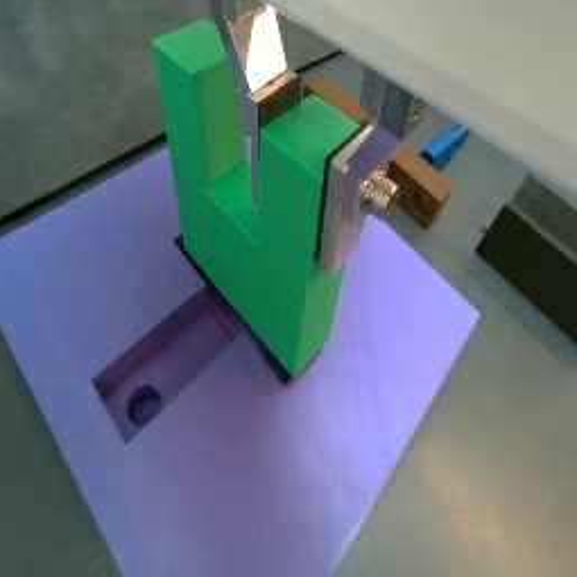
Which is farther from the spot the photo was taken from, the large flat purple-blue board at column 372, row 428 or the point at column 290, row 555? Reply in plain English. Seen from the camera, of the large flat purple-blue board at column 372, row 428 and the point at column 290, row 555 the further one is the large flat purple-blue board at column 372, row 428.
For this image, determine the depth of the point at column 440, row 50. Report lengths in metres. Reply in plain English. The point at column 440, row 50 has a depth from the camera of 0.065 metres.
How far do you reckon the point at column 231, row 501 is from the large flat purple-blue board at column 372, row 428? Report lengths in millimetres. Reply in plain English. A straight line from the point at column 231, row 501 to the large flat purple-blue board at column 372, row 428 would be 79 millimetres long.
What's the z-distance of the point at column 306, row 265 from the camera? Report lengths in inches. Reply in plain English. The point at column 306, row 265 sits 5.6 inches from the camera.
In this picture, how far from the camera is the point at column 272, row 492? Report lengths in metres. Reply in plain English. The distance from the camera to the point at column 272, row 492 is 0.170 metres.
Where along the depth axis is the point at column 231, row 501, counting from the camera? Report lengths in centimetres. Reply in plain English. Looking through the camera, the point at column 231, row 501 is about 16.5 centimetres away.
